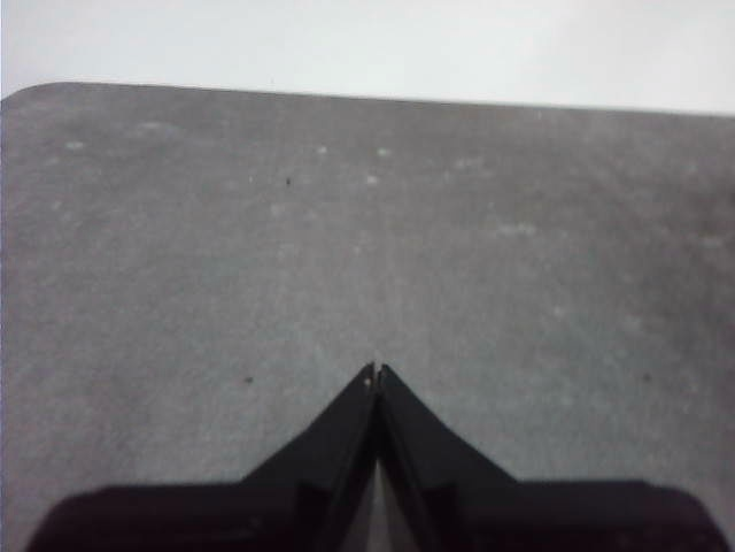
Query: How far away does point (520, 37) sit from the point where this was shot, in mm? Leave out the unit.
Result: 663
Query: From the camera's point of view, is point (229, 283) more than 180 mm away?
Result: Yep
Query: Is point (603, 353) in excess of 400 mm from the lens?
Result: Nope
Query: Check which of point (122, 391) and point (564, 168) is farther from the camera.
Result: point (564, 168)
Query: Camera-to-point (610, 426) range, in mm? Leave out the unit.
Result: 262
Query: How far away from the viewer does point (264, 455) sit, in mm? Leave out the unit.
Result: 234
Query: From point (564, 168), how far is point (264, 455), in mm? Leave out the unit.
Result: 431
